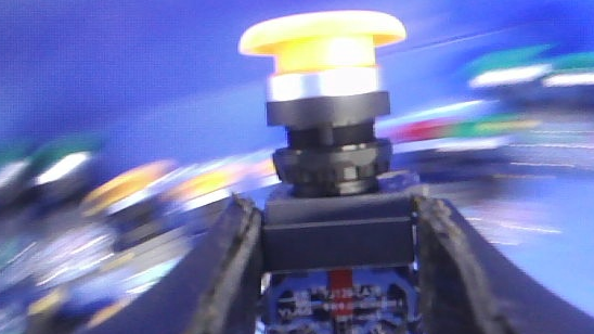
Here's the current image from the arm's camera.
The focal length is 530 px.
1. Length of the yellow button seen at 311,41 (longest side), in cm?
Judging from the image, the yellow button seen at 311,41 is about 3.9 cm long.
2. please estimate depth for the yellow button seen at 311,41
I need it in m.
Seen from the camera, the yellow button seen at 311,41 lies at a depth of 0.114 m.
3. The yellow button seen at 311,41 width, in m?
The width across the yellow button seen at 311,41 works out to 0.012 m.
